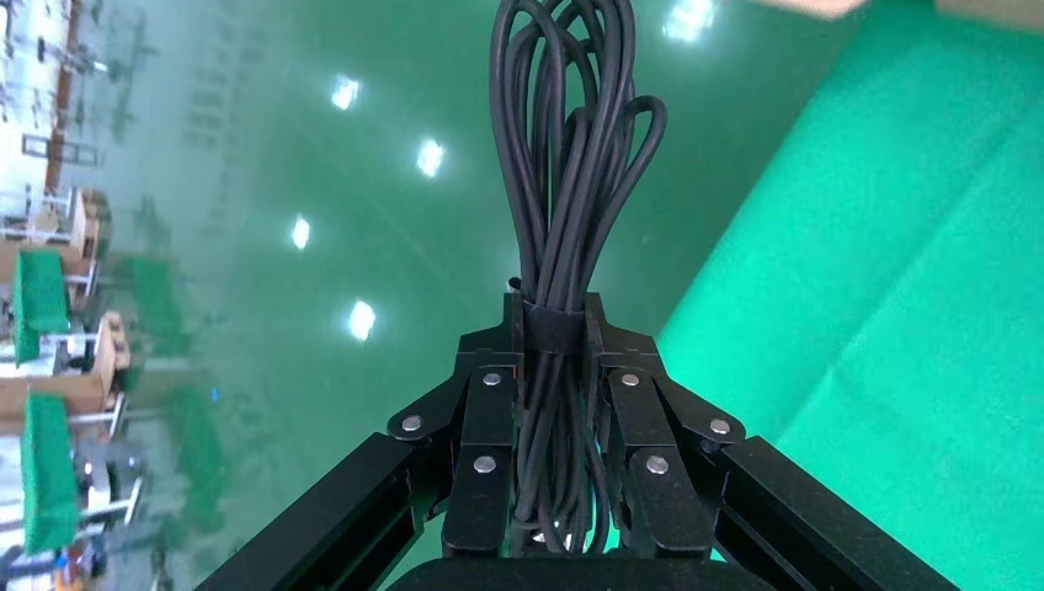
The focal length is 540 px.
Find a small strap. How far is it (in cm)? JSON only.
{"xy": [553, 326], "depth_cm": 15.0}
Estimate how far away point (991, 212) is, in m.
0.30
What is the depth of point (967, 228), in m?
0.31
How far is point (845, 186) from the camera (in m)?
0.34
